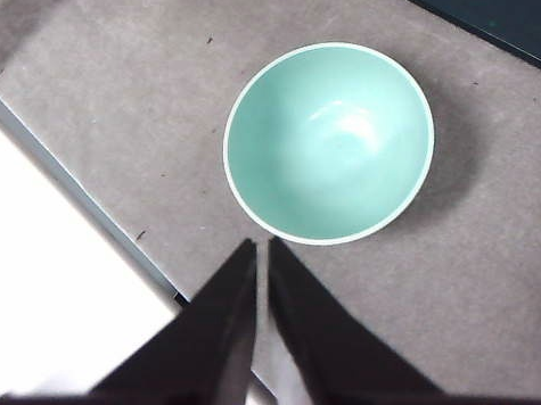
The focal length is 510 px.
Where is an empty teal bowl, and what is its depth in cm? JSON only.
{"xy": [328, 141], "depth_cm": 34.2}
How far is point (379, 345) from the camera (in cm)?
7.7
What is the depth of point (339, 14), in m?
0.373
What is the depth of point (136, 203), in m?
0.379
